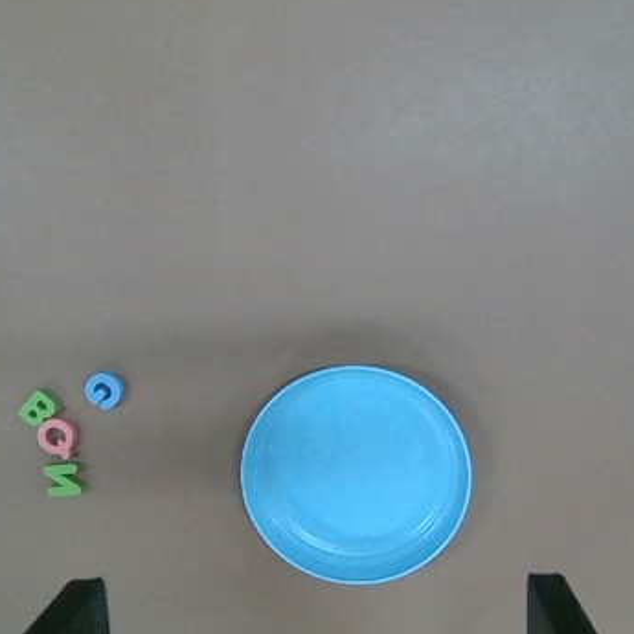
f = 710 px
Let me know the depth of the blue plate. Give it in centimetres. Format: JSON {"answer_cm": 62.4}
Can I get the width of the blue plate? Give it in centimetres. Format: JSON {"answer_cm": 19.7}
